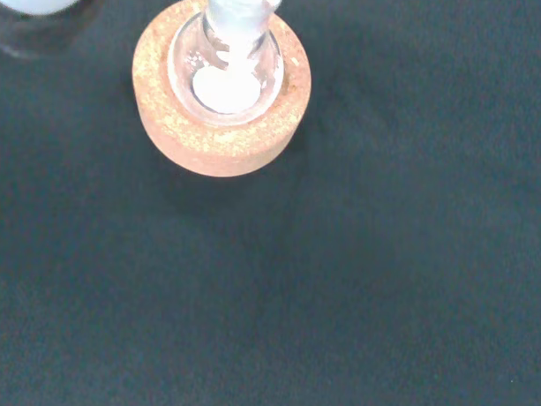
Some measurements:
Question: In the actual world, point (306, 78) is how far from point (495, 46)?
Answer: 12.5cm

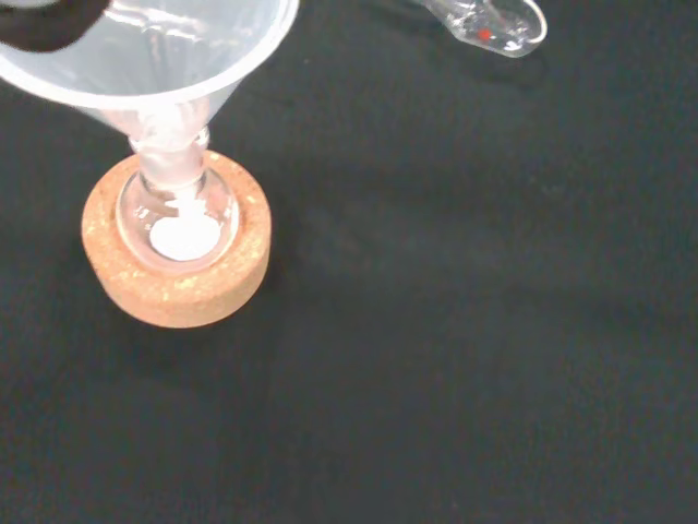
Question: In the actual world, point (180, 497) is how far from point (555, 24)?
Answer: 35.0cm

